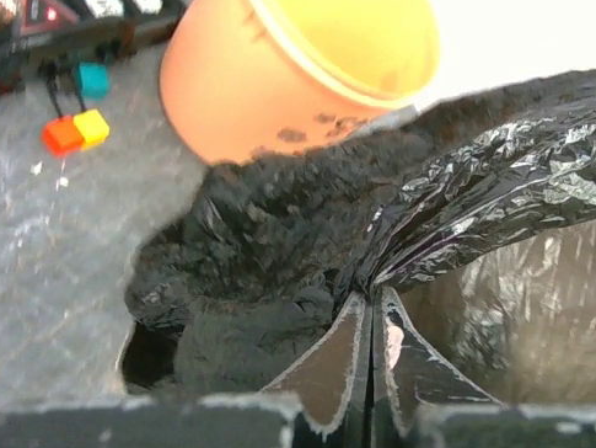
Check whether the distance from the camera to the surface at (35, 318) exceeds 800 mm. Answer: No
I need to know: is the surface at (79, 213) over 700 mm from the camera? Answer: No
I need to know which is nearer the camera, the surface at (209, 128) or the surface at (74, 390). Answer: the surface at (74, 390)
What distance is there between the surface at (35, 318) and the surface at (79, 213)? In millimeters, please. Answer: They're about 107 mm apart.
Depth-wise, the surface at (317, 15) or the surface at (565, 175): which comes first? Answer: The surface at (565, 175) is closer to the camera.
What is the distance between the camera and the surface at (111, 267)? In millimeters, please. Answer: Somewhere near 551 mm.
Find the real distance, not the image one, between the surface at (74, 390) and the surface at (209, 128). In millimeters, please. Answer: About 278 mm.
